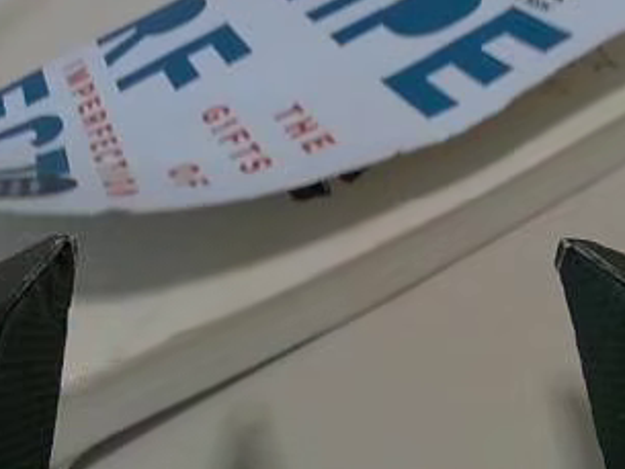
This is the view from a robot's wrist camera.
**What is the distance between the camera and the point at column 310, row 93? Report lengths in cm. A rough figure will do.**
22 cm

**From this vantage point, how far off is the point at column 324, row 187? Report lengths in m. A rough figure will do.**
0.21 m

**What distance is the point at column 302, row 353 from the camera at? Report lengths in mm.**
202 mm

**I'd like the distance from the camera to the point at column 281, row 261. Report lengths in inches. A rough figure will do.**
8 in

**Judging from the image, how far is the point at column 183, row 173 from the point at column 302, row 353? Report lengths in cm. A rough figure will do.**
5 cm

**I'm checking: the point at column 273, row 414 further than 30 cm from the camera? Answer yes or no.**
no

